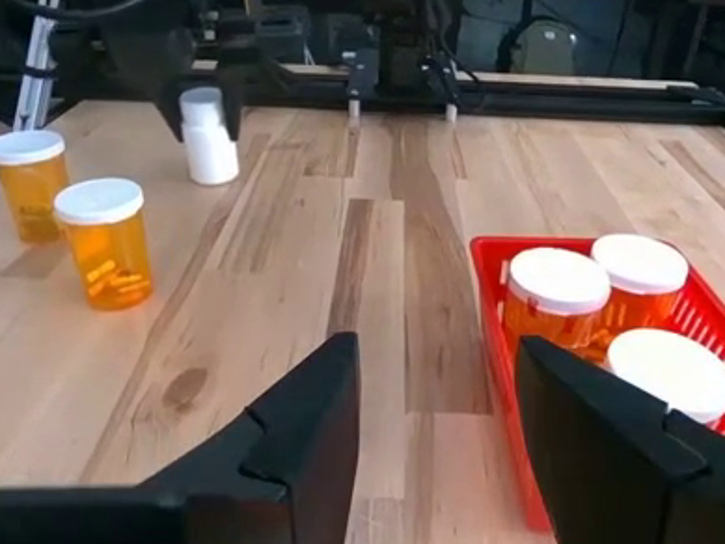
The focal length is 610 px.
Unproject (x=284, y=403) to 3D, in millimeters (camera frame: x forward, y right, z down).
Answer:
(78, -10, 17)

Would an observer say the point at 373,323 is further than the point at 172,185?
No

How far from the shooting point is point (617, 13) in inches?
114.29

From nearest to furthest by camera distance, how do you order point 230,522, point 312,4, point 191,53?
point 230,522 → point 191,53 → point 312,4

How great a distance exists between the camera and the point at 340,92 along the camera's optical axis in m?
0.68

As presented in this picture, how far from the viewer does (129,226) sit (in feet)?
1.12

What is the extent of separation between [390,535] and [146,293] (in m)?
0.21

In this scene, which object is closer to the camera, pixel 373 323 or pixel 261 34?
pixel 373 323

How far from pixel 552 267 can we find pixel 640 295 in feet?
0.14

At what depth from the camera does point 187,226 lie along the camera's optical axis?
44.9 centimetres

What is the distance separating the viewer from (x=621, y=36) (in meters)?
2.78

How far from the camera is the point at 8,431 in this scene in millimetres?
284

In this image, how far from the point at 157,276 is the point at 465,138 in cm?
34.9

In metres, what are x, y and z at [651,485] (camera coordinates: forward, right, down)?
(0.061, 0.030, 0.022)

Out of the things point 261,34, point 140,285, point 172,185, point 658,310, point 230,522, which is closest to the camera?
point 230,522

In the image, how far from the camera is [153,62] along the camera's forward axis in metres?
0.39

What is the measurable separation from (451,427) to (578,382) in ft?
0.70

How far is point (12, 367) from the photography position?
319 millimetres

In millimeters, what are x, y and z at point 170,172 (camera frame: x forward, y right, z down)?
(528, -166, -87)

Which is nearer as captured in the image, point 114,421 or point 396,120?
point 114,421

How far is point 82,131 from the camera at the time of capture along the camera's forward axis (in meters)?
0.60

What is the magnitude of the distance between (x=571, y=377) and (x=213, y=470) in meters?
0.05
